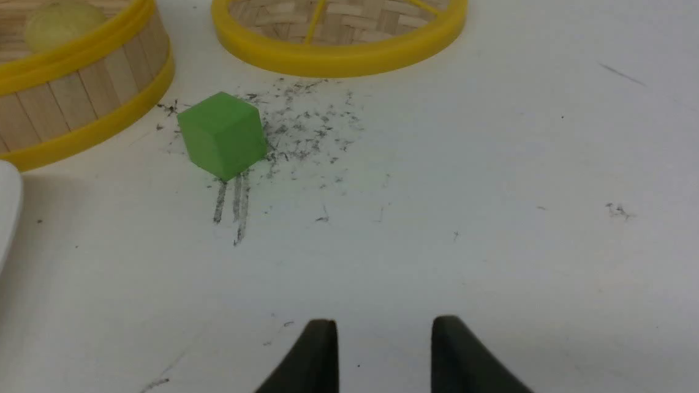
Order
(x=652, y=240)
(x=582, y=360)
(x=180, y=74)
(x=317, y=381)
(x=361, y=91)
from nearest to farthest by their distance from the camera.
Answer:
(x=317, y=381)
(x=582, y=360)
(x=652, y=240)
(x=361, y=91)
(x=180, y=74)

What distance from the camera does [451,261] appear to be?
10.88 inches

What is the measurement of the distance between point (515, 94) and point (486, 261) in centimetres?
16.3

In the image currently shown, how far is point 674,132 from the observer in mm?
348

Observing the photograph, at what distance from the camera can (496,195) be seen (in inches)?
12.29

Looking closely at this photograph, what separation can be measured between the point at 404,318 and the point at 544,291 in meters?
0.068

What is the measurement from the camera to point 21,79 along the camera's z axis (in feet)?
1.048

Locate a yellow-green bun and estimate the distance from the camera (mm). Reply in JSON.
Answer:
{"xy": [62, 23], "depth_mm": 371}

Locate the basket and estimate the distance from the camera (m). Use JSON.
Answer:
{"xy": [49, 108], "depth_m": 0.336}

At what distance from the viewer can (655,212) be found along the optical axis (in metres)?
0.295

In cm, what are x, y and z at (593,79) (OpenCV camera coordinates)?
(17.6, -8.4, 40.1)

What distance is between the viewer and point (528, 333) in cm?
24.2

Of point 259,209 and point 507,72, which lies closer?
point 259,209

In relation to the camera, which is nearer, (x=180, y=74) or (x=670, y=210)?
(x=670, y=210)

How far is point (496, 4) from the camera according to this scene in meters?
0.507

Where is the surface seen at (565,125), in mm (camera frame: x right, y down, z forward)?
(140, -46, 359)

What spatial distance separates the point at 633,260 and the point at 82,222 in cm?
29.1

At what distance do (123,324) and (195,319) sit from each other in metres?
0.033

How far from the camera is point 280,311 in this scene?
10.16 inches
